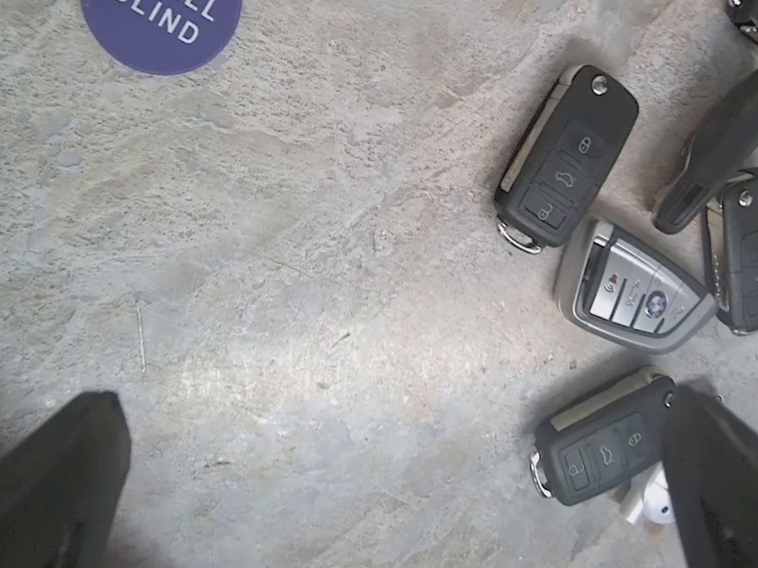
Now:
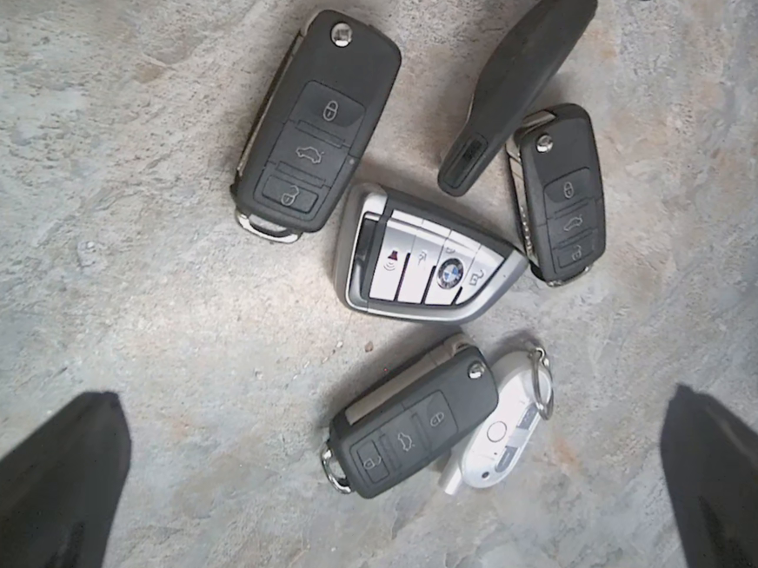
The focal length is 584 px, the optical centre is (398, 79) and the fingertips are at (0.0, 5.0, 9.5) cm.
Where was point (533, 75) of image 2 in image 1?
[749, 134]
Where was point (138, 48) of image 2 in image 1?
[441, 81]
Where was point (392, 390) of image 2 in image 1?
[594, 407]
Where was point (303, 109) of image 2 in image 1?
[565, 141]
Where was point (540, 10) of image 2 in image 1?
[752, 82]
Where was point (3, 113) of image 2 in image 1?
[346, 119]
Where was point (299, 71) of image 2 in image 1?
[564, 111]
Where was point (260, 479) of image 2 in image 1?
[472, 471]
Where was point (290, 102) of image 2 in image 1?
[556, 135]
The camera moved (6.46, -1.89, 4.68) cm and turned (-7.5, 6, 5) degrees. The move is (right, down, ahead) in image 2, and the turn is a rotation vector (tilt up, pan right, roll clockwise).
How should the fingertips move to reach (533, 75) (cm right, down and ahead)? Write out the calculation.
Match in image 1: (749, 134)
Lens distortion: small
Corrected for the turn = (749, 134) rotated by (7.5, -6, -5) degrees = (670, 30)
Parallax in x = 670 - 533 = 137 px
Pixels from centre = 670 - 398 = 272 px
Depth = (focal length × move right - pixels from centre × move ahead) / parallax = (584 × 6.46 - 272 × 4.68) / 137 = (3772.64 - 1272.96) / 137 = 2499.68 / 137 = 18.2 cm
Right of the camera = (x - centre x) × depth / focal length = (533 - 398) × 18.2 / 584 = 4.2 cm
Down from the camera = (y - centre y) × depth / focal length = (75 - 79) × 18.2 / 584 = -0.1 cm
From the fingertips = (right, down, depth) - fingertips = (4.2, -0.1, 18.2) - (0.0, 5.0, 9.5) = (4.2, -5.1, 8.7) cm
Between the fingers? no
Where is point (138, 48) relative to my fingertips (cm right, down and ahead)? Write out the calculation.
Match in image 1: (441, 81)
Lens distortion: small
Corrected for the turn = (441, 81) rotated by (7.5, -6, -5) degrees = (377, 3)
Parallax in x = 377 - 138 = 239 px
Pixels from centre = 377 - 398 = -21 px
Depth = (focal length × move right - pixels from centre × move ahead) / parallax = (584 × 6.46 - (-21) × 4.68) / 239 = (3772.64 - (-98.28)) / 239 = 3870.92 / 239 = 16.2 cm
Right of the camera = (x - centre x) × depth / focal length = (138 - 398) × 16.2 / 584 = -7.2 cm
Down from the camera = (y - centre y) × depth / focal length = (48 - 79) × 16.2 / 584 = -0.9 cm
From the fingertips = (right, down, depth) - fingertips = (-7.2, -0.9, 16.2) - (0.0, 5.0, 9.5) = (-7.2, -5.9, 6.7) cm
Between the fingers? no
